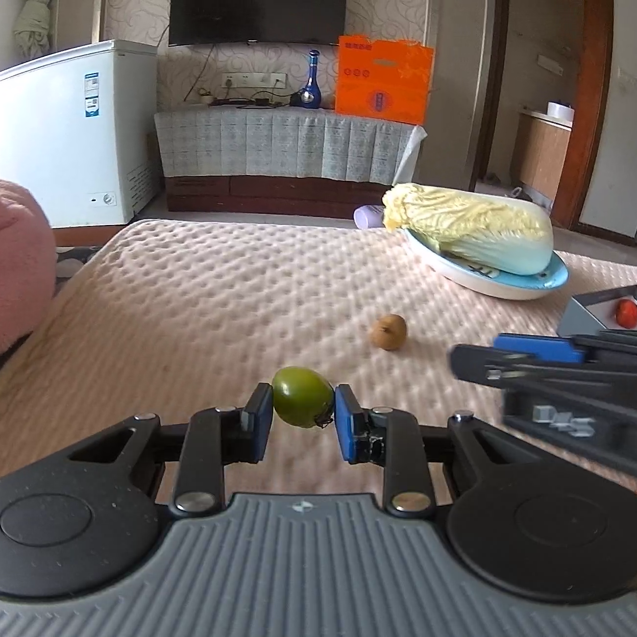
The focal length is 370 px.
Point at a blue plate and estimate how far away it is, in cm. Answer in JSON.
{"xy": [502, 289], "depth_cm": 30.4}
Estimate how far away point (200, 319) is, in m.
0.274
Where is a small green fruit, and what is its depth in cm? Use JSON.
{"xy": [303, 403], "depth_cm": 14.4}
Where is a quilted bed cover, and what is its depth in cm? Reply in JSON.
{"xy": [208, 294], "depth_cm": 30.2}
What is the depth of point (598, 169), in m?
1.859
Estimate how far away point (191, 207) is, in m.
1.677
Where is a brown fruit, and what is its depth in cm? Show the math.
Pixel: (389, 332)
Opposite edges: (371, 326), (407, 338)
Span in pixels = sqrt((407 - 371)^2 + (338 - 326)^2) = 38 px
Actual span ≈ 2.8 cm
Depth = focal length * actual span / span in pixels = 370 * 2.8 / 38 = 27.3 cm
